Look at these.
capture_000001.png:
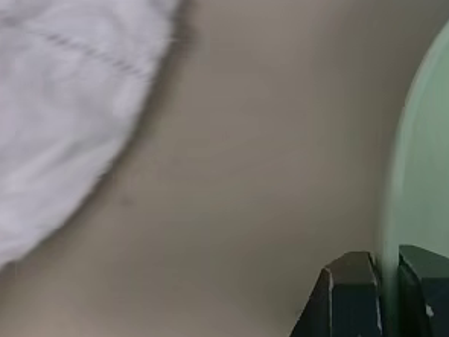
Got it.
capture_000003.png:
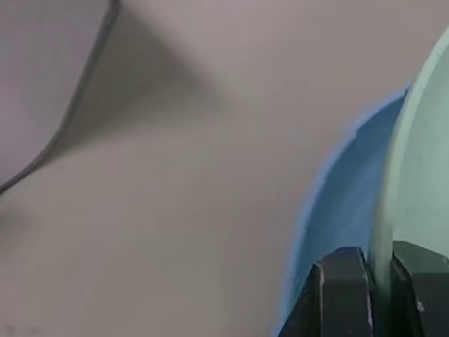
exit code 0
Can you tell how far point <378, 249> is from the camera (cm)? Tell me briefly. 8.7 cm or so.
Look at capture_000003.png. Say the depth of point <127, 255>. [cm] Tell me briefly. It's 15.5 cm away.
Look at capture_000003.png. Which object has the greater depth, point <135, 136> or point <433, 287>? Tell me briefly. That's point <135, 136>.
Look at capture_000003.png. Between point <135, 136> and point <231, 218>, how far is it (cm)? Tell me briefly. I get 3.5 cm.
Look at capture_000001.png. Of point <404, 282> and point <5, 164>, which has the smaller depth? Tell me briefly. That would be point <404, 282>.
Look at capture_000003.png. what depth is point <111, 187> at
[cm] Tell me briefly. About 16.2 cm.
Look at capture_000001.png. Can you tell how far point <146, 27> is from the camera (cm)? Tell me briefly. Roughly 12.8 cm.
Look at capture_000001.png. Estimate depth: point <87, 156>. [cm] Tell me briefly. Looks like 12.0 cm.
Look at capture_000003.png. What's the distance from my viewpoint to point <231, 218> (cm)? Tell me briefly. About 16.3 cm.
